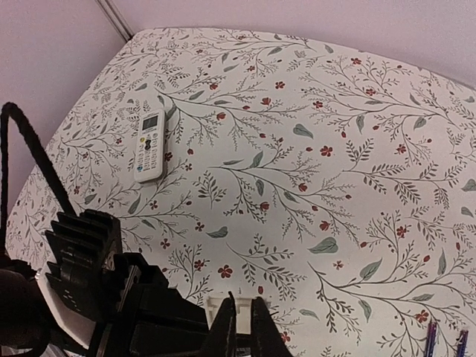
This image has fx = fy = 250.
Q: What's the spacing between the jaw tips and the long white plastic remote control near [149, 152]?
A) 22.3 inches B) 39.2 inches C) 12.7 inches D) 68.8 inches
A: C) 12.7 inches
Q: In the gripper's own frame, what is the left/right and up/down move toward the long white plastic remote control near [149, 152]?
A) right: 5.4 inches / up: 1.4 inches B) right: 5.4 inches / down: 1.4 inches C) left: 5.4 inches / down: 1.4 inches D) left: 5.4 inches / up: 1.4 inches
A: C) left: 5.4 inches / down: 1.4 inches
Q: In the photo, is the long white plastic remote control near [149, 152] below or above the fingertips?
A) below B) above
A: B) above
